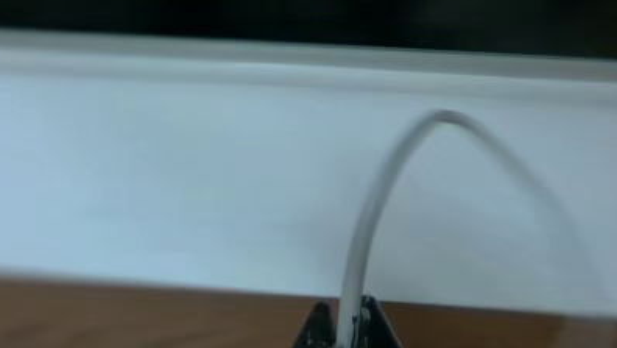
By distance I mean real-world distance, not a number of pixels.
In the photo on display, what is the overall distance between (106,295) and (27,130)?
0.271 meters

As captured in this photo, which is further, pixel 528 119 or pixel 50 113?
pixel 50 113

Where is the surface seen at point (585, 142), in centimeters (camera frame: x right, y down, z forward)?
(29.2, -3.3, 51.9)

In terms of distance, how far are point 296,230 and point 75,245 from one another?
347 mm

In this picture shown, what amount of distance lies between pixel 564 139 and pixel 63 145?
1.930 ft

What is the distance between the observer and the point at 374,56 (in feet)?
1.739

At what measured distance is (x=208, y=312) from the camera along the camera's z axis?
73.4 centimetres

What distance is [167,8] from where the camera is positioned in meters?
0.606

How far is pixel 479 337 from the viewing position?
0.694 m

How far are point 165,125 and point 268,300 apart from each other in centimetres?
30.8

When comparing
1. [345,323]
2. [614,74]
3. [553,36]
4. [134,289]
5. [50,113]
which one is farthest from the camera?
[134,289]

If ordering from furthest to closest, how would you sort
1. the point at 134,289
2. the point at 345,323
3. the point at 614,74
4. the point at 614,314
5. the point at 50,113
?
the point at 134,289 > the point at 614,314 > the point at 50,113 > the point at 614,74 > the point at 345,323

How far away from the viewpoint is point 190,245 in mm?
723

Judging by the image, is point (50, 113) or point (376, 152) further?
point (50, 113)

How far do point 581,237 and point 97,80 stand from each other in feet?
1.957

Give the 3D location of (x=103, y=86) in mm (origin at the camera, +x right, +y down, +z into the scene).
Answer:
(-227, -97, 570)

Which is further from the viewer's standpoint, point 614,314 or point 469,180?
point 614,314

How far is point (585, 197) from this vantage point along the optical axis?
22.19 inches

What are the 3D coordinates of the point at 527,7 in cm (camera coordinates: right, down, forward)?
(24.4, -18.6, 54.8)

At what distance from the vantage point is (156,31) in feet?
2.045

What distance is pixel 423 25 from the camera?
57.5 cm

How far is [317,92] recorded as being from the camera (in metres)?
0.533

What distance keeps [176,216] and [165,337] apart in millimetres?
170
